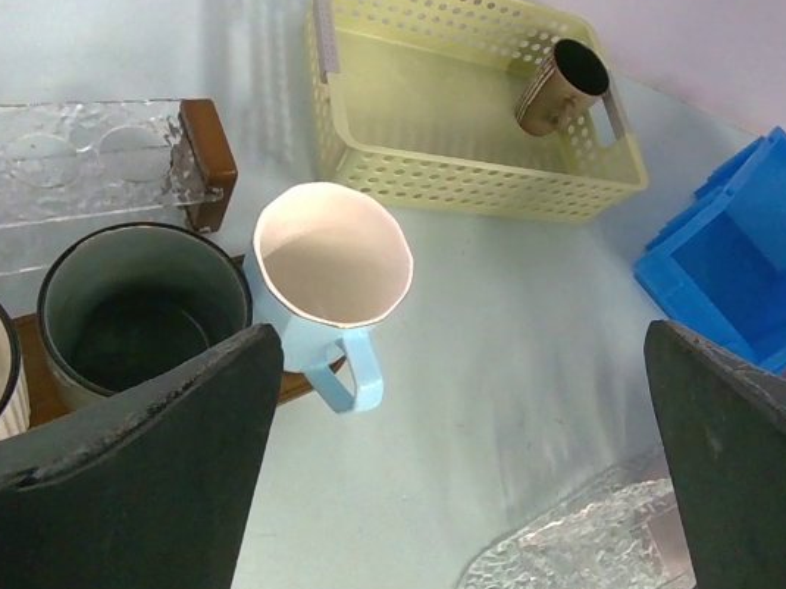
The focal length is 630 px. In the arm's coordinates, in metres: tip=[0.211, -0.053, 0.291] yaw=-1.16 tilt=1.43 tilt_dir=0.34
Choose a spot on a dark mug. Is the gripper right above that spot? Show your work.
Dark mug: pixel (146, 298)
Going straight down, the gripper lands at: (244, 516)
Offset right in the picture ~ -0.081 m
Offset up in the picture ~ 0.103 m
Picture right, in the arm's axes = (cos(yaw), sin(yaw)) = (cos(-1.16), sin(-1.16)) = (0.399, -0.917)
Picture up, in the arm's axes = (-sin(yaw), cos(yaw)) = (0.917, 0.399)
Move = offset right * picture right + offset up * picture up = -0.081 * (0.399, -0.917) + 0.103 * (0.917, 0.399) = (0.062, 0.115) m
Target = tip + move = (0.211, -0.053) + (0.062, 0.115) = (0.273, 0.062) m
Length of the move = sqrt(0.062**2 + 0.115**2) = 0.131 m
Lined up (within 0.02 m)? 0.131 >= 0.02, so no
